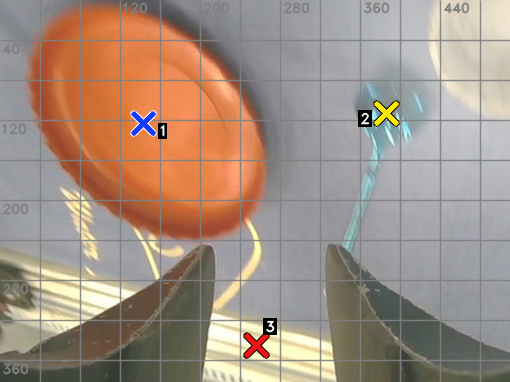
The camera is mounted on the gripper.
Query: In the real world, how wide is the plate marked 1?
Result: 171 mm.
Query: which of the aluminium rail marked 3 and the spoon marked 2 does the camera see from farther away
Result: The aluminium rail.
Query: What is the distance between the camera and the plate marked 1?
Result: 323 mm.
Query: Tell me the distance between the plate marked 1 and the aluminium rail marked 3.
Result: 256 mm.
